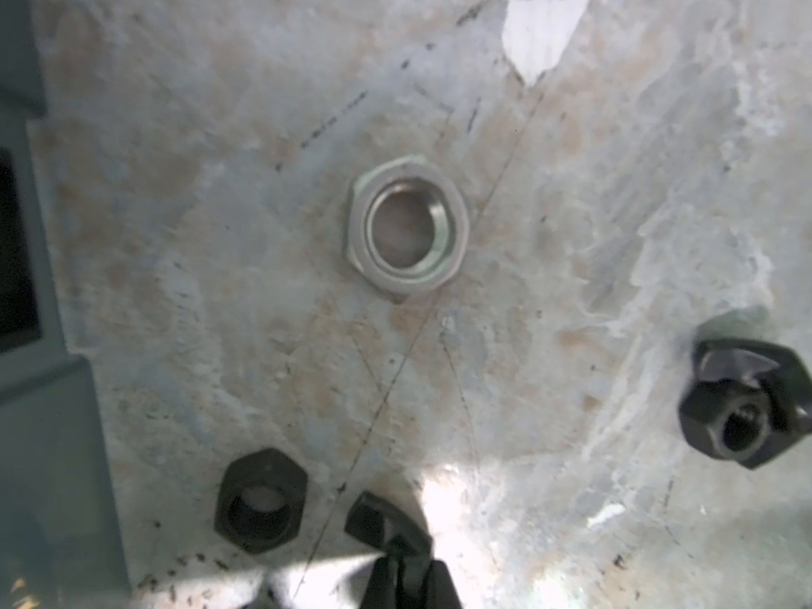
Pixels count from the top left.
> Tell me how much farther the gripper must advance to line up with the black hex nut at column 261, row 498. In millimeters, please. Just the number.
7
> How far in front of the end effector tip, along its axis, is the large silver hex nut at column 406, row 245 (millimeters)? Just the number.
25
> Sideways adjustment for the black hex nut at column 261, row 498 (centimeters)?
left: 3.1
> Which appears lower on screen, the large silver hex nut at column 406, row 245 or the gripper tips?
The gripper tips.
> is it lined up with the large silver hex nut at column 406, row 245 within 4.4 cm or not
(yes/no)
No.
